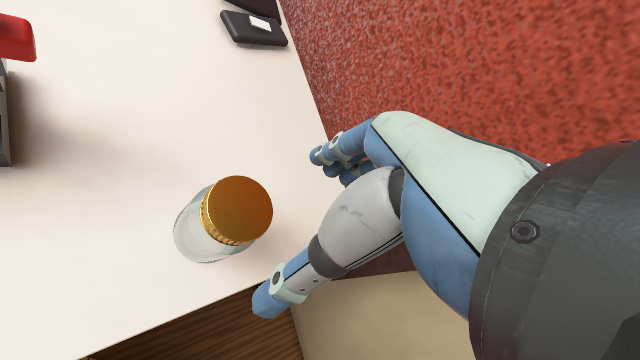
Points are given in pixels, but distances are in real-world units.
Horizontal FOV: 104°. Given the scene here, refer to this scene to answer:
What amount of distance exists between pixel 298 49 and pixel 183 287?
0.584m

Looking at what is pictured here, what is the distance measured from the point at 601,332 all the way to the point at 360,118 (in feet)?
1.692

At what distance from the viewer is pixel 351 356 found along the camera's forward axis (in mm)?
864

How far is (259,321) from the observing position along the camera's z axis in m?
1.007

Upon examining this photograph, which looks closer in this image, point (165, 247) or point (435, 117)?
point (165, 247)

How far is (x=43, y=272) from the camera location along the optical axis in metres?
0.207

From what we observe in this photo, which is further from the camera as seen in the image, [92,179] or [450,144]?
[92,179]

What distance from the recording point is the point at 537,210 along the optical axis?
0.040 m

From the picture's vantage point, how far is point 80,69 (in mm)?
277

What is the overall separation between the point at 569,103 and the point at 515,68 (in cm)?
7.6

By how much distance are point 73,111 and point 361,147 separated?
1.009 feet

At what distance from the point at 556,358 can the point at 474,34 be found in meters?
0.451

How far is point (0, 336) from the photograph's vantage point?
183 mm

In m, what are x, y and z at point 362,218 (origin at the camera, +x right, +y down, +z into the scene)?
(0.013, 0.012, 0.078)

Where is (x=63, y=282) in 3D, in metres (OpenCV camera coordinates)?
(-0.215, 0.086, 0.212)

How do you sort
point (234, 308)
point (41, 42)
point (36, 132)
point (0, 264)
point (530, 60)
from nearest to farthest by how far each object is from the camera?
point (0, 264)
point (36, 132)
point (41, 42)
point (530, 60)
point (234, 308)

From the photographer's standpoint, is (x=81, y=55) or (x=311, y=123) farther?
(x=311, y=123)

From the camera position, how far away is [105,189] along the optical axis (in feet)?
0.827

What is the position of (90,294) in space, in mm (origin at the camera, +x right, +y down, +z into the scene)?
(-199, 100, 219)

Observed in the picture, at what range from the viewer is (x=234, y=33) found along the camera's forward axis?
42.7 cm

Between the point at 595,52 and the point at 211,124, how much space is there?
47.1cm

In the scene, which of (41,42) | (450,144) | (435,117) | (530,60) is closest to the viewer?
(450,144)

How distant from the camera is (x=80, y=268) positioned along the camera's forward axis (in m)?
0.221
